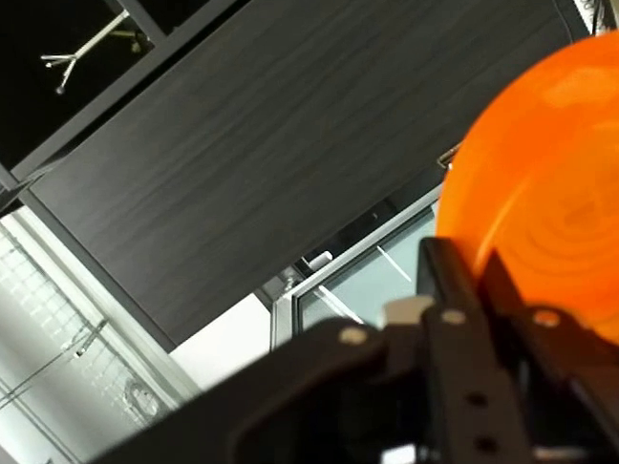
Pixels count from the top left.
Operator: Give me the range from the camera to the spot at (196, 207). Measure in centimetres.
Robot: 122.5 centimetres
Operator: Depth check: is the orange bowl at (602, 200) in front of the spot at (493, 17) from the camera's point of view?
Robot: yes
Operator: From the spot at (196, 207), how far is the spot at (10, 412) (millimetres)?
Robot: 3771 millimetres
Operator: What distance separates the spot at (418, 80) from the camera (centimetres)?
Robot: 108.7 centimetres
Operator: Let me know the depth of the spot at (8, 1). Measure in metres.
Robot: 1.284 metres
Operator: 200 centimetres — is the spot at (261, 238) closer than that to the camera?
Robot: yes
